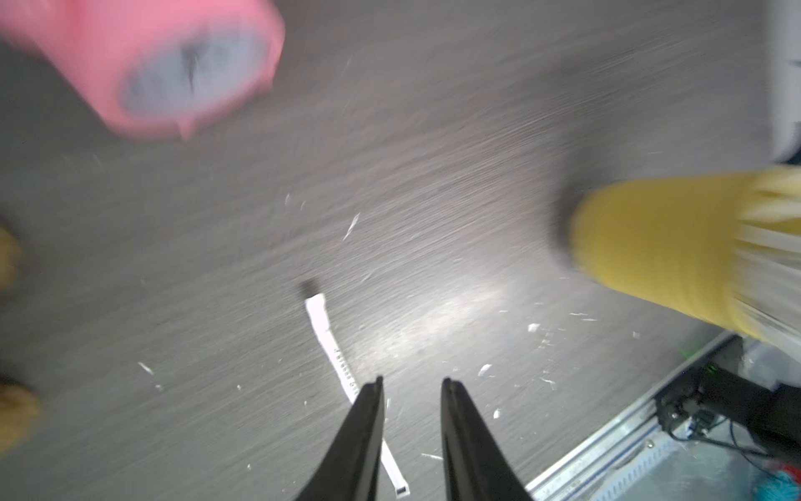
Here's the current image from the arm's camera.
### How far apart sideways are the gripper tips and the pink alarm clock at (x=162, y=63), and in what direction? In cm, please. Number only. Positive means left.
12.1

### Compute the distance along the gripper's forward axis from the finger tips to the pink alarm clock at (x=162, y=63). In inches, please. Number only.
3.8

